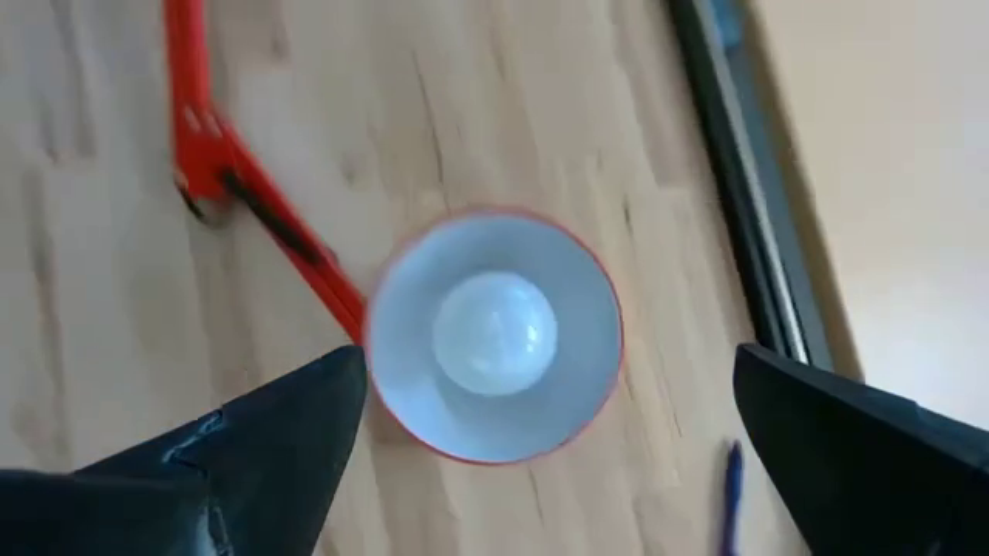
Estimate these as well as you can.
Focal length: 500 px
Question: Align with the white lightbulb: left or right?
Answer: Left, judging by the image.

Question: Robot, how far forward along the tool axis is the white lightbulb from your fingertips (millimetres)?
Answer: The white lightbulb: 110 millimeters.

